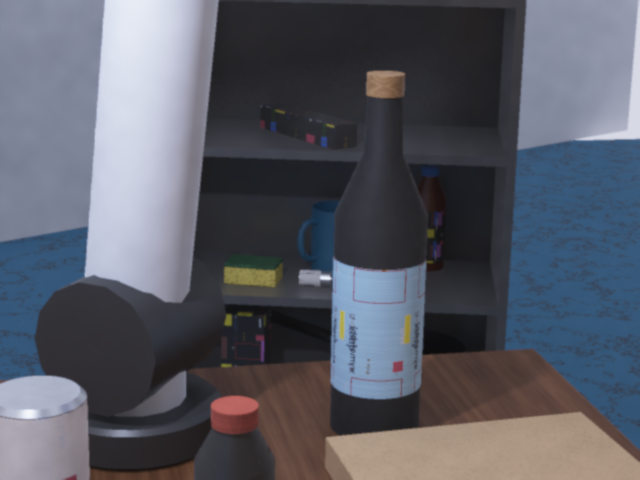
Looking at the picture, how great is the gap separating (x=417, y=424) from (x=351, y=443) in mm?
104

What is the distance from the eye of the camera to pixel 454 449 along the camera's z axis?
98.1cm

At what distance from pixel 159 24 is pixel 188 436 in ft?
1.06

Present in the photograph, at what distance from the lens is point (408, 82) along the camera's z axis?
6.968ft

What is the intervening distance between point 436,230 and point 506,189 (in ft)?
0.76

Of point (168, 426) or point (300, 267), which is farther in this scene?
point (300, 267)

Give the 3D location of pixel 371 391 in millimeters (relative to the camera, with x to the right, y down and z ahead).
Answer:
(42, 124, 1039)

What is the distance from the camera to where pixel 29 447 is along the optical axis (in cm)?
80.4

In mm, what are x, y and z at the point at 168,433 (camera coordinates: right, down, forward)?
(-118, 151, 990)

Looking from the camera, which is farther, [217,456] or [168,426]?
[168,426]

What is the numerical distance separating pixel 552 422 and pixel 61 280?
2.76 meters

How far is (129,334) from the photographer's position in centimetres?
96.3

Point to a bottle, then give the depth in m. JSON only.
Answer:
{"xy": [378, 278], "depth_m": 1.012}

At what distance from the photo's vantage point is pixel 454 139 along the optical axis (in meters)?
2.03

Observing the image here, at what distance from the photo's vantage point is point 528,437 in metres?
1.00

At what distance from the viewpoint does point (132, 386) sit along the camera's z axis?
0.97 m

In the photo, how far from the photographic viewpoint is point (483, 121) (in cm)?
213.2

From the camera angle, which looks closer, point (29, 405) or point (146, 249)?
point (29, 405)
